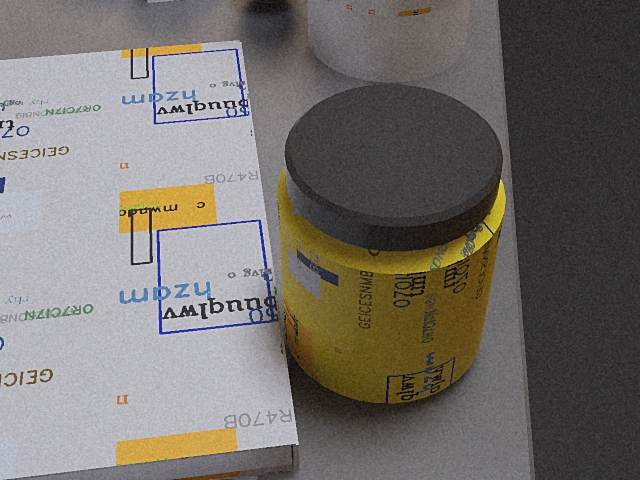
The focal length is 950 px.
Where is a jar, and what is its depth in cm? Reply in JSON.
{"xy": [388, 240], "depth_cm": 29.7}
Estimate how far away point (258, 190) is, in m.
0.420
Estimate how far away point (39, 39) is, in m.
0.535
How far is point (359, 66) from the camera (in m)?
0.501
